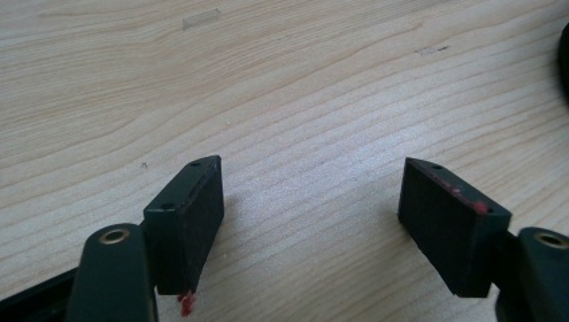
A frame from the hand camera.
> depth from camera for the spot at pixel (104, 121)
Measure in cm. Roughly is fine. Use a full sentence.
The spot at pixel (104, 121) appears at a camera distance of 13 cm.
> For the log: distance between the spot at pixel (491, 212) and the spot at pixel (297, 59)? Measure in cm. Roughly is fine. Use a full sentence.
The distance from the spot at pixel (491, 212) to the spot at pixel (297, 59) is 11 cm.
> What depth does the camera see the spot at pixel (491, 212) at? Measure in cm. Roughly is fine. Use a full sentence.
Looking through the camera, the spot at pixel (491, 212) is about 6 cm away.
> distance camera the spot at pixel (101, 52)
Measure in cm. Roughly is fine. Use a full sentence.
The camera depth at the spot at pixel (101, 52) is 15 cm.
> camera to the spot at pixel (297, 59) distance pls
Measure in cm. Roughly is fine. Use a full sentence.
The depth of the spot at pixel (297, 59) is 15 cm.
